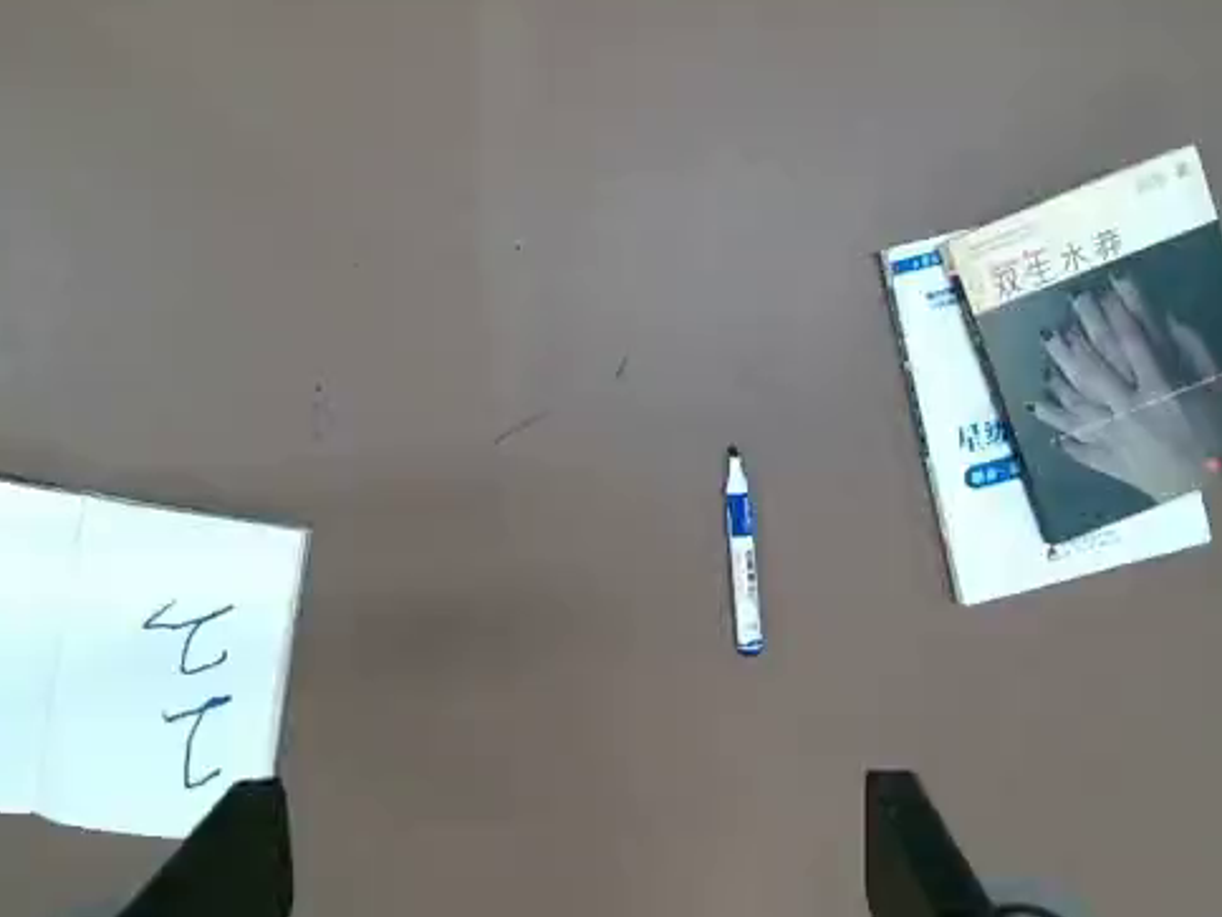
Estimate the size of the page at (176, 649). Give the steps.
Physical size ≈ 20.8 cm
Edges: (149, 833), (196, 515)
Size in pixels = √((196 - 149)² + (833 - 515)²) = 321 px
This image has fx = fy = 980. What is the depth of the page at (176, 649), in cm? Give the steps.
Depth = focal length · physical size / size in pixels = 980 · 20.8 / 321 = 63.5 cm
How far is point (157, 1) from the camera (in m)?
0.596
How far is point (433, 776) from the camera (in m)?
0.642
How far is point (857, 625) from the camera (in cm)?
64.7
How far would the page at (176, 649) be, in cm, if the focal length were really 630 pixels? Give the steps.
Depth = focal length · physical size / size in pixels = 630 · 20.8 / 321 = 40.8 cm
